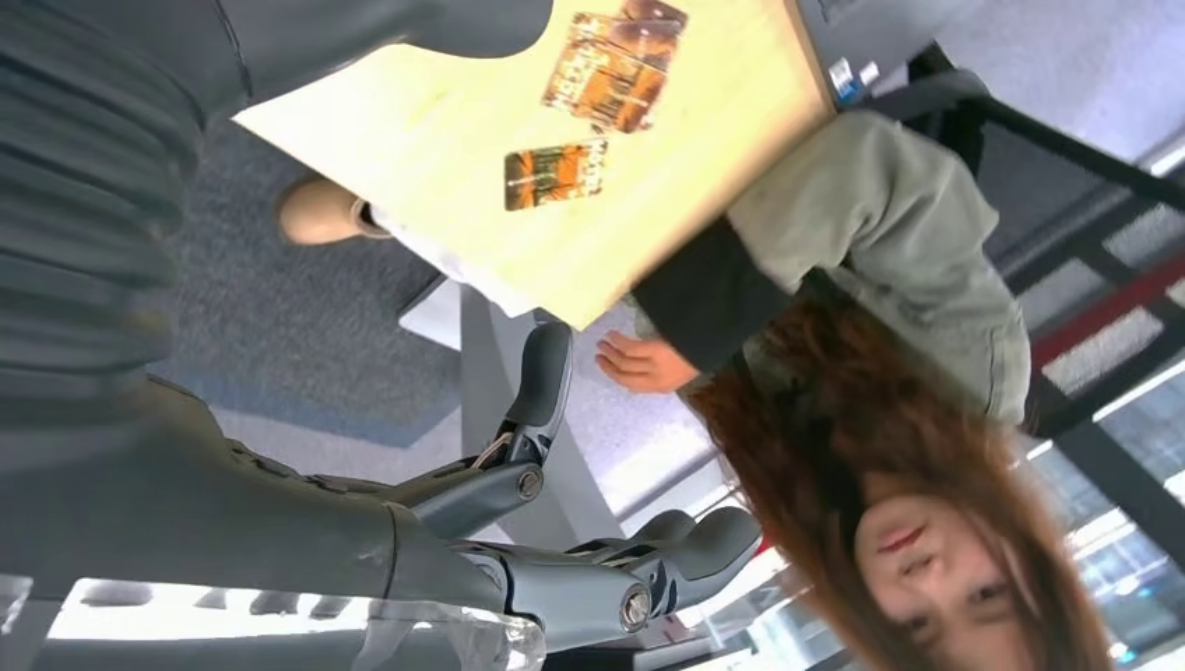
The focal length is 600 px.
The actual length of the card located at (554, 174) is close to 8 centimeters.
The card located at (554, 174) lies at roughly 47 centimeters from the camera.
